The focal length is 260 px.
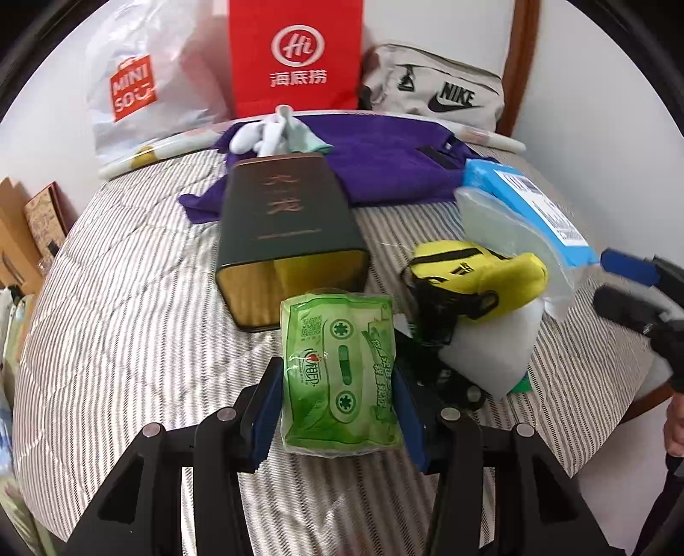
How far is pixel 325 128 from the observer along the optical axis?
13.20 inches

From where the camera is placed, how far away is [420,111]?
391 mm

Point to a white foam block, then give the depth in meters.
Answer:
(492, 342), 0.120 meters

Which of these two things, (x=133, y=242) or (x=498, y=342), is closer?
(x=498, y=342)

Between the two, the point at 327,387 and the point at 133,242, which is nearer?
the point at 327,387

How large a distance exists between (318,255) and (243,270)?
0.036 m

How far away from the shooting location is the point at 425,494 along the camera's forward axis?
109 mm

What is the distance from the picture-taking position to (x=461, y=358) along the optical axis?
0.133 meters

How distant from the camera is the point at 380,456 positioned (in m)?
0.123

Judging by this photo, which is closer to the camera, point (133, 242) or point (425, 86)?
point (133, 242)

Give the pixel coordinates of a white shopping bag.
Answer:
(145, 81)

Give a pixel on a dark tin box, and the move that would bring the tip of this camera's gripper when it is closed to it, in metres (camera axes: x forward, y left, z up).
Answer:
(287,227), offset (-0.003, 0.025, 0.070)

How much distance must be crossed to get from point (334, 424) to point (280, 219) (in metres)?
0.103

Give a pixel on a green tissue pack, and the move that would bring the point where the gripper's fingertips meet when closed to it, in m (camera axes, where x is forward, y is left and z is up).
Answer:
(342,342), offset (-0.022, -0.002, 0.016)

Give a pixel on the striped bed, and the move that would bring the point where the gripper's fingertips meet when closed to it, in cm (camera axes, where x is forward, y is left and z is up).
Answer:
[128,300], offset (3.8, 17.4, 3.2)

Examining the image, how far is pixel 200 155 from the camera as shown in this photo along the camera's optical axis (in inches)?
12.69

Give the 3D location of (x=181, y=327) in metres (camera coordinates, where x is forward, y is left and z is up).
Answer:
(0.159, 0.109, -0.021)

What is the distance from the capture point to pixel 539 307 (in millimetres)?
139

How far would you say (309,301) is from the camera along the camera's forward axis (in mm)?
118

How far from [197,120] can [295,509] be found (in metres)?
0.488

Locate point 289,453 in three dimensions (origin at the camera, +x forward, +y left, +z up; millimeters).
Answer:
(121, 26, -84)

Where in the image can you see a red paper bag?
(295, 56)

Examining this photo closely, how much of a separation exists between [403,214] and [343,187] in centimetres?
6.6
